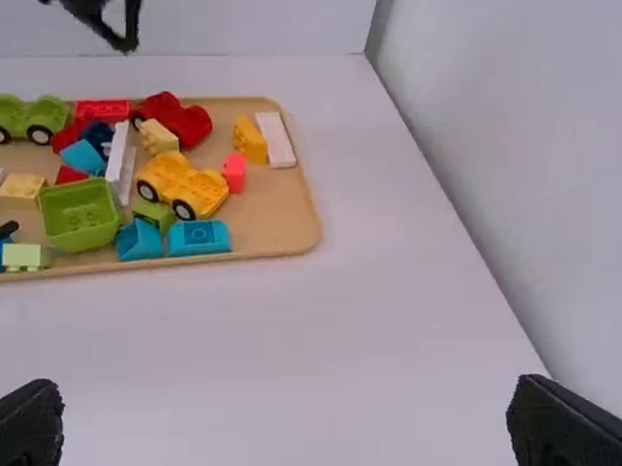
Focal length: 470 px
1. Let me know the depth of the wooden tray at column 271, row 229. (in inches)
~20.2 in.
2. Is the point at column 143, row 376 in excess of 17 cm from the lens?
Yep.
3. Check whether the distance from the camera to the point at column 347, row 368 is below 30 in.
Yep.
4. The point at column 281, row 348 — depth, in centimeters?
~42.6 cm.
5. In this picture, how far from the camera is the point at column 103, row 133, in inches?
~20.6 in.
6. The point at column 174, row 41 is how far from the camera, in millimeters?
~692 mm.
